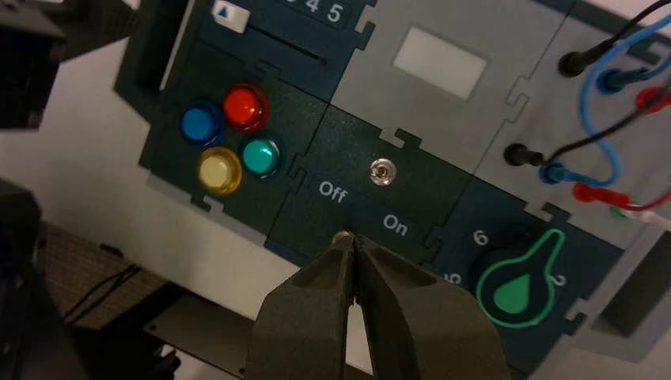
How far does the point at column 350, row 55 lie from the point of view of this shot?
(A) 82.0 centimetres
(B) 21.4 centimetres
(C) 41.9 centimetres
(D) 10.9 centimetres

B

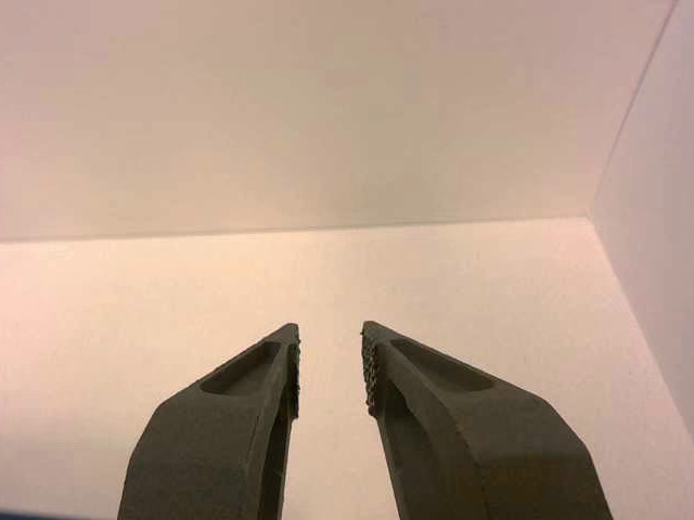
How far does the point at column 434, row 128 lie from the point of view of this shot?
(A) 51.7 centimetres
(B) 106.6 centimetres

A

